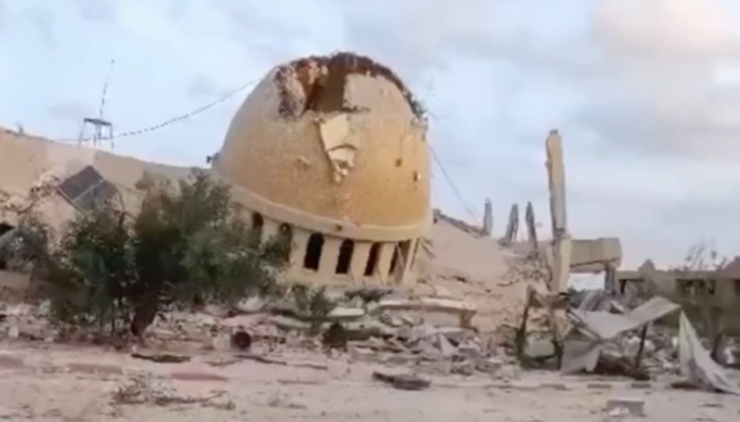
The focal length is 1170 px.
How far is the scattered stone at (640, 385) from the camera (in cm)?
1881.2
